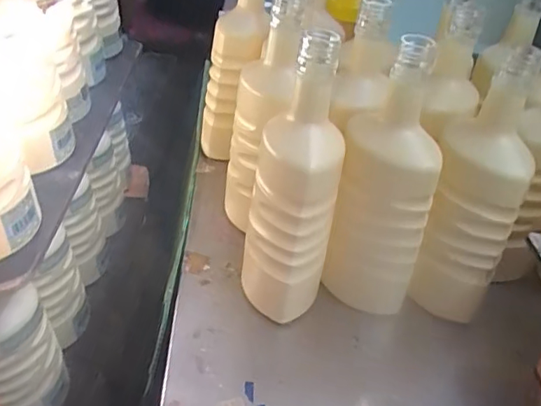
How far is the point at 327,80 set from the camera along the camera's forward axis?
40.4 centimetres

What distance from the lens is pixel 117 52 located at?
0.821m

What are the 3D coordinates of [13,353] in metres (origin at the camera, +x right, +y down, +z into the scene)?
(-0.273, 0.160, 0.567)

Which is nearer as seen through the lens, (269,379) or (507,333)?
(269,379)

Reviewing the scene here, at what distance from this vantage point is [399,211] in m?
0.448

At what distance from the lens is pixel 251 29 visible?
58.9 cm

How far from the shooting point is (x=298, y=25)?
1.511 feet

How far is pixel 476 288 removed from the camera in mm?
494

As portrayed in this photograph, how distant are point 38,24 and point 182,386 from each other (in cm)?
39.4

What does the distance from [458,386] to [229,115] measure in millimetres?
379

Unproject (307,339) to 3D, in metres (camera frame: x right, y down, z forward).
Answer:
(0.034, 0.125, 0.491)

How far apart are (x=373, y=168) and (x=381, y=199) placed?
0.030 meters

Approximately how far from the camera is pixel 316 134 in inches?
16.05

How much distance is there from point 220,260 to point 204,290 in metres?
0.042

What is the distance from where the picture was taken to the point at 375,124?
43.5 cm

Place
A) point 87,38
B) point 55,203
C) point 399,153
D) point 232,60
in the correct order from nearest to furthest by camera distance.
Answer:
1. point 399,153
2. point 55,203
3. point 232,60
4. point 87,38

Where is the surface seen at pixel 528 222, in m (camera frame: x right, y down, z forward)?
(0.252, 0.019, 0.523)

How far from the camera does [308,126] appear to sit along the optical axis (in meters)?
0.413

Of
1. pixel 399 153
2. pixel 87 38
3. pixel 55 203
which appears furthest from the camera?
pixel 87 38

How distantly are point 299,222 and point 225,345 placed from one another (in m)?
0.135

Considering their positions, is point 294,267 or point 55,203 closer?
point 294,267

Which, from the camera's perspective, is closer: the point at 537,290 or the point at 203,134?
the point at 537,290

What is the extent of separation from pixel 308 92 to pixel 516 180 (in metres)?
0.178
